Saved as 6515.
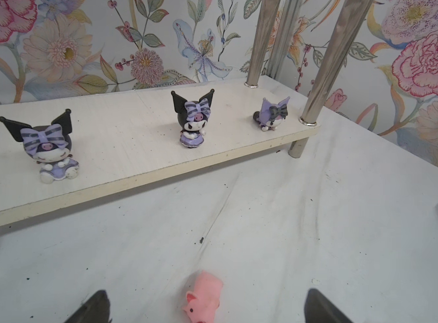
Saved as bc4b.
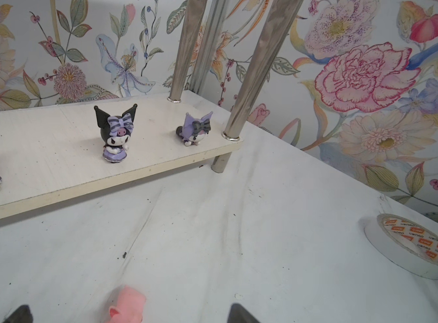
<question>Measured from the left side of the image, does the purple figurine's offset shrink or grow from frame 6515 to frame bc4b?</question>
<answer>Shrink.</answer>
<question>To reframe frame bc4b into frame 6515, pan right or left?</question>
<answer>Left.</answer>
